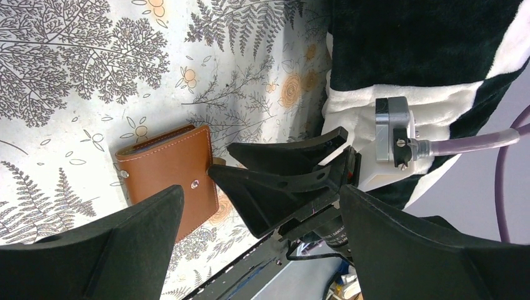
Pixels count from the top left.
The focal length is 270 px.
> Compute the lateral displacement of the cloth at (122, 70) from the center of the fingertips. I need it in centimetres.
left: 9.8 cm
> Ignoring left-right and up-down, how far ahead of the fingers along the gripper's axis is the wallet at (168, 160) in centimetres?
5.5 cm
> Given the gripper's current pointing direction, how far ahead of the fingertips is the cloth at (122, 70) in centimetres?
8.1 cm
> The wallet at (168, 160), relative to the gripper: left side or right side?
left
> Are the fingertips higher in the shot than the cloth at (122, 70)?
no
